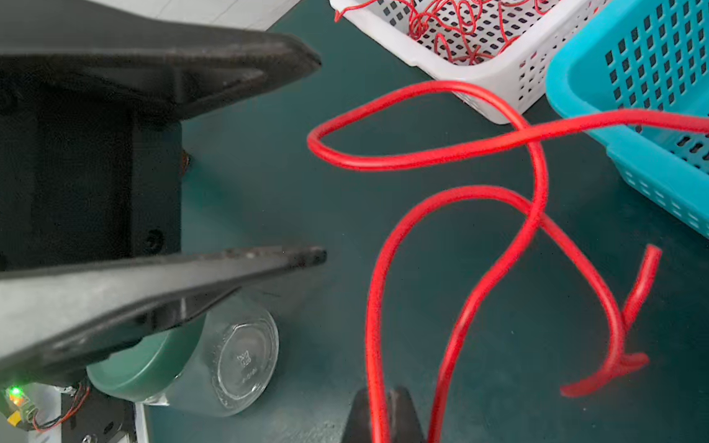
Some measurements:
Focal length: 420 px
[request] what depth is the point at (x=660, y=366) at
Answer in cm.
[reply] 23.9
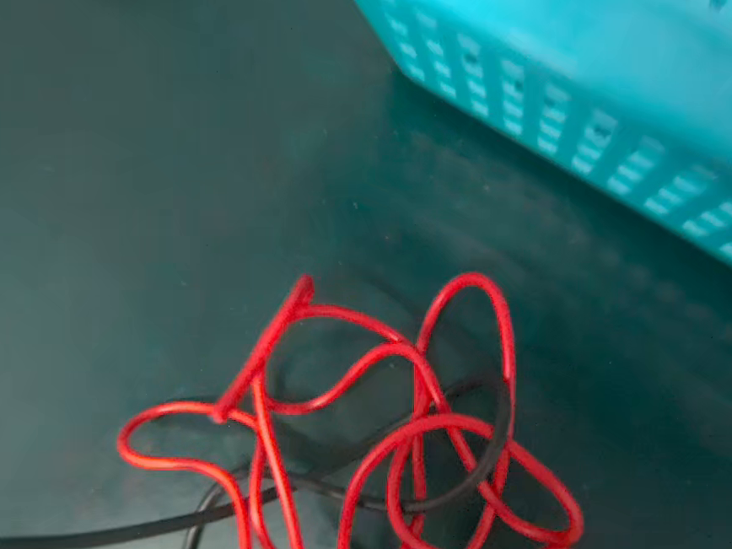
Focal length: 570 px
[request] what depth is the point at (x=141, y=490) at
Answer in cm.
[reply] 16.6
